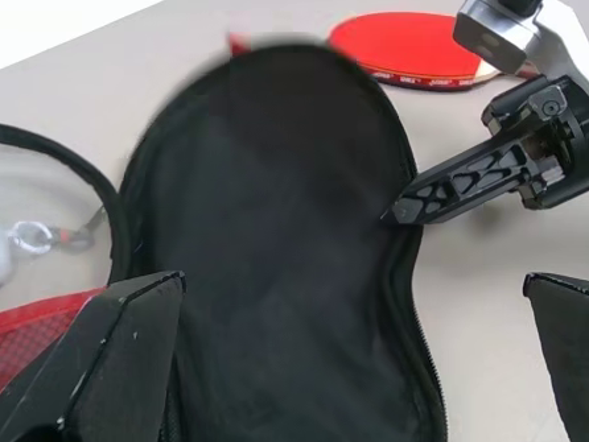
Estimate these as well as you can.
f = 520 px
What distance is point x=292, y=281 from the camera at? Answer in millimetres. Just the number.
257
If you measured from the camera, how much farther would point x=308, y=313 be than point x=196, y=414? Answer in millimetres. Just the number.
41
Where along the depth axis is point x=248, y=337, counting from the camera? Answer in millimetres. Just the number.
237
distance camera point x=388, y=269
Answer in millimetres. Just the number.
260
